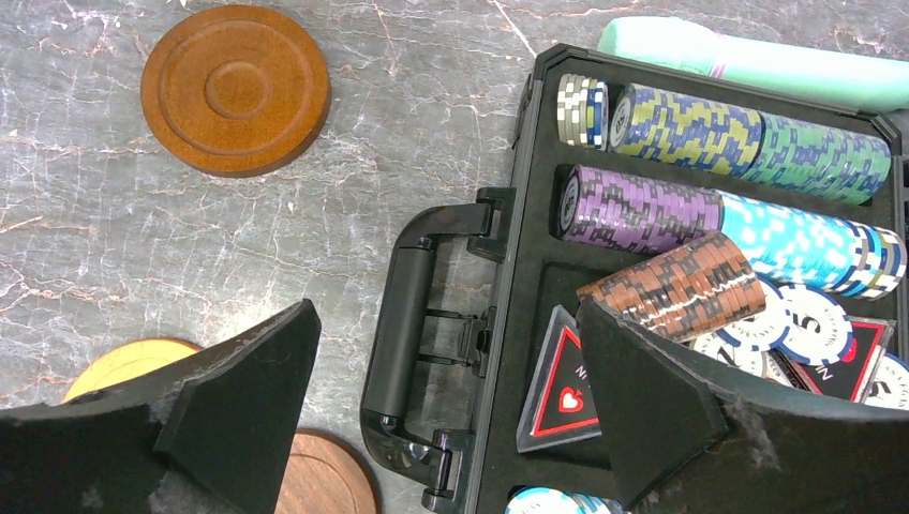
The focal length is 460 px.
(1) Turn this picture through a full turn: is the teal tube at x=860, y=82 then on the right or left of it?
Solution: right
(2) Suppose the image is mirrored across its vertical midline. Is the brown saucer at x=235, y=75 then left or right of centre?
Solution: right
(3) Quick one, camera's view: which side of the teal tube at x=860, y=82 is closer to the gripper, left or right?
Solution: left
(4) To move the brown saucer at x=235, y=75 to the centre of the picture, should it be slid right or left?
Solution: right
